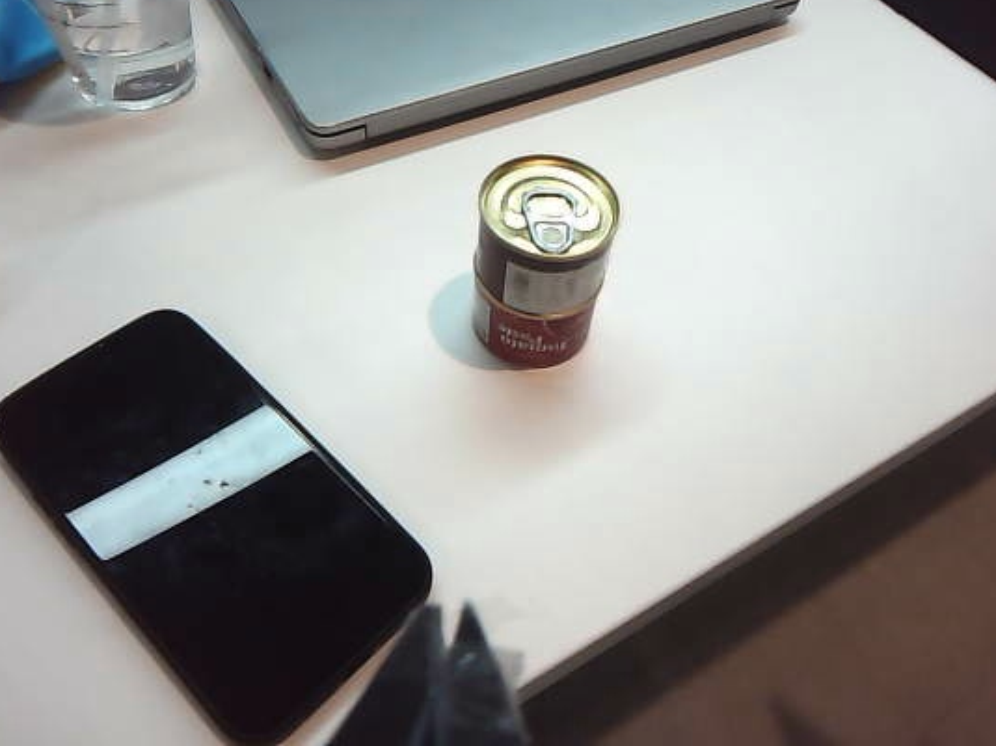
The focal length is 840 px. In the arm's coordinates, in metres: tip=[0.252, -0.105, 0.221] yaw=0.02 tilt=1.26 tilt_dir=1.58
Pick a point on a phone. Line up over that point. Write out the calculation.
Phone: pixel (259, 568)
Spot straight below the gripper: below the image
Error right in the image ≈ -0.074 m
Error up in the image ≈ 0.091 m
Image right, in the arm's axes = (cos(yaw), sin(yaw)) = (cos(0.02), sin(0.02)) = (1.000, 0.020)
Image up, in the arm's axes = (-sin(yaw), cos(yaw)) = (-0.020, 1.000)
Move = error right × image right + error up × image up = -0.074 × (1.000, 0.020) + 0.091 × (-0.020, 1.000) = (-0.076, 0.090) m
Target = tip + move = (0.252, -0.105) + (-0.076, 0.090) = (0.176, -0.015) m
Distance to move = √((-0.076)² + 0.090²) = 0.118 m
Lined up to begin with (within 0.02 m)? 0.118 ≥ 0.02, so no
